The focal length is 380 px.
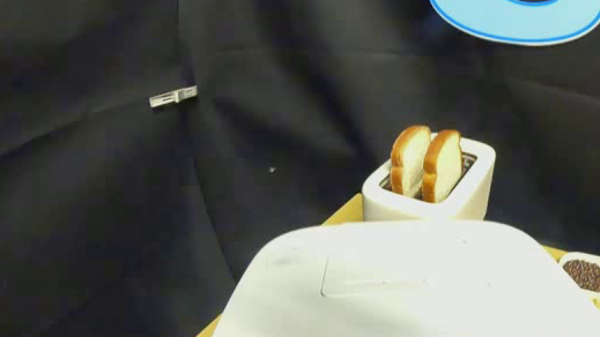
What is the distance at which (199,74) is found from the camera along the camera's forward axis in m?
0.781

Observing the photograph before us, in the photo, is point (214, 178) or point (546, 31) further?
point (214, 178)

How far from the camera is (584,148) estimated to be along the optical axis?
42.4cm

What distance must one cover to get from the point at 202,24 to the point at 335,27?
1.027 ft

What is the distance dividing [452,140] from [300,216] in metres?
0.512

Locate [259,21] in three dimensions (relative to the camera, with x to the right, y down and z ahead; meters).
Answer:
(-0.105, -0.329, 0.694)

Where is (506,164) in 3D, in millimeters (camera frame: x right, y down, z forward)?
(321, -12, 514)

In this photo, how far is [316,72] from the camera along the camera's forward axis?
668 mm

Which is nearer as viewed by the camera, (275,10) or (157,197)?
(275,10)

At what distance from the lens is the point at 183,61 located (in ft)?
2.516

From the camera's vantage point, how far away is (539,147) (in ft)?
1.542

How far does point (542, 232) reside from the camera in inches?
20.16

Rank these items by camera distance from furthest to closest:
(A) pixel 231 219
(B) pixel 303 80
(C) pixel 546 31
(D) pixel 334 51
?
1. (A) pixel 231 219
2. (B) pixel 303 80
3. (D) pixel 334 51
4. (C) pixel 546 31

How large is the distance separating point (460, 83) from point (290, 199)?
18.89 inches

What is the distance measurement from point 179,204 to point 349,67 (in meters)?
0.512

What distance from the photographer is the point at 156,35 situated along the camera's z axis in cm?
70.3

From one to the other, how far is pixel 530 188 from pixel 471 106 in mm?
181

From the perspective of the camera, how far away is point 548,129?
0.452 meters

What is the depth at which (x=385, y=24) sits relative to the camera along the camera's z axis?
559 millimetres

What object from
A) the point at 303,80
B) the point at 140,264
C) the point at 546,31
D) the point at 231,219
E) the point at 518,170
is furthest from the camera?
the point at 231,219

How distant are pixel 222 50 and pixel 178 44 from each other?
0.109 meters

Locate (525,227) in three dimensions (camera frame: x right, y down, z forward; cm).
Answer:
(37.6, 11.3, 53.1)
